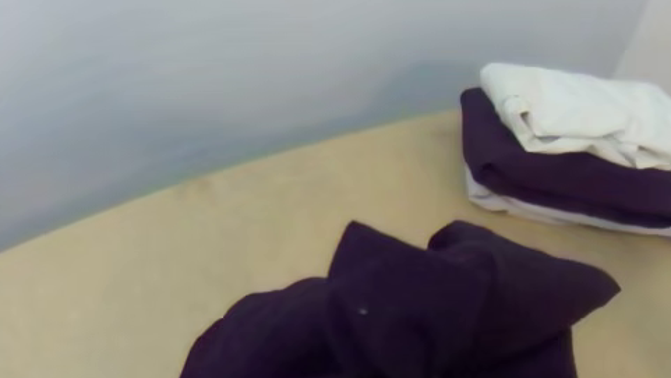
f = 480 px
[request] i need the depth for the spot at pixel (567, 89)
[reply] Somewhere near 487 mm.
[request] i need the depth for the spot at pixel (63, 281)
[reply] Somewhere near 433 mm.
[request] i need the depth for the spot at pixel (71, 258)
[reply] Somewhere near 452 mm.
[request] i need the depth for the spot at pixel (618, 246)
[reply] Somewhere near 491 mm.
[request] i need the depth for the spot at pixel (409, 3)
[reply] Somewhere near 636 mm.
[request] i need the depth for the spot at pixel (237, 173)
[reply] Somewhere near 539 mm.
